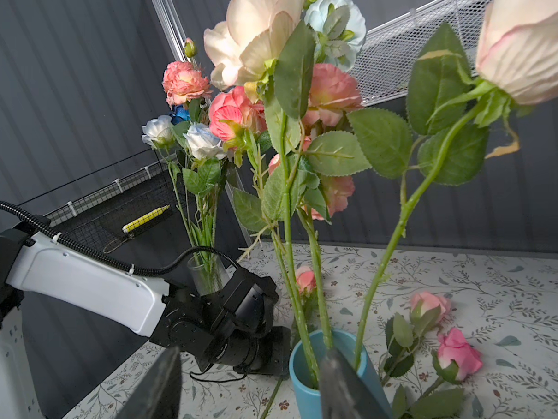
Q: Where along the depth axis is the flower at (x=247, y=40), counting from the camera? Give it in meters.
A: It's about 0.221 meters away.
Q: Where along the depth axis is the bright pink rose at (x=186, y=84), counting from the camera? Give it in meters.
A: It's about 0.556 meters away.
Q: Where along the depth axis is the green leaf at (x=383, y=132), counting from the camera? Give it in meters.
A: It's about 0.187 meters away.
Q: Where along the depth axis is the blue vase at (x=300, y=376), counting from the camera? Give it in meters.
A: It's about 0.285 meters away.
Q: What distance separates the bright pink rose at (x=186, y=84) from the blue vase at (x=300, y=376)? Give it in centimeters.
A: Close to 46.1 centimeters.
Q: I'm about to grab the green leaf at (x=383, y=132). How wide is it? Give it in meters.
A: Something like 0.031 meters.
